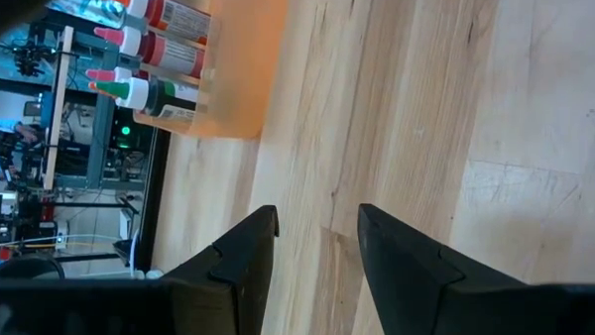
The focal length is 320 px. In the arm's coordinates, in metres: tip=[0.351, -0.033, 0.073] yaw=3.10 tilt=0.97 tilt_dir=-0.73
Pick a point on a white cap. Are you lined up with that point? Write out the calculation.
White cap: at (129, 48)
Where the gripper would land if lowered vertically: (432, 223)
Offset right in the image ≈ -0.249 m
Offset up in the image ≈ 0.179 m
Image right, in the arm's axes = (cos(yaw), sin(yaw)) = (cos(3.10), sin(3.10)) = (-0.999, 0.042)
Image up, in the arm's axes = (-sin(yaw), cos(yaw)) = (-0.042, -0.999)
Move = offset right × image right + offset up × image up = -0.249 × (-0.999, 0.042) + 0.179 × (-0.042, -0.999) = (0.241, -0.189) m
Goal = tip + move = (0.351, -0.033) + (0.241, -0.189) = (0.592, -0.222) m
Length of the move = √(0.241² + (-0.189)²) = 0.306 m
Lined up (within 0.02 m)? 0.306 ≥ 0.02, so no
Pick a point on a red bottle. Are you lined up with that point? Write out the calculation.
Red bottle: at (164, 53)
Where the gripper would land if lowered vertically: (432, 223)
Offset right in the image ≈ -0.243 m
Offset up in the image ≈ 0.182 m
Image right, in the arm's axes = (cos(yaw), sin(yaw)) = (cos(3.10), sin(3.10)) = (-0.999, 0.042)
Image up, in the arm's axes = (-sin(yaw), cos(yaw)) = (-0.042, -0.999)
Move = offset right × image right + offset up × image up = -0.243 × (-0.999, 0.042) + 0.182 × (-0.042, -0.999) = (0.235, -0.192) m
Goal = tip + move = (0.351, -0.033) + (0.235, -0.192) = (0.586, -0.225) m
Length of the move = √(0.235² + (-0.192)²) = 0.303 m
Lined up (within 0.02 m)? 0.303 ≥ 0.02, so no
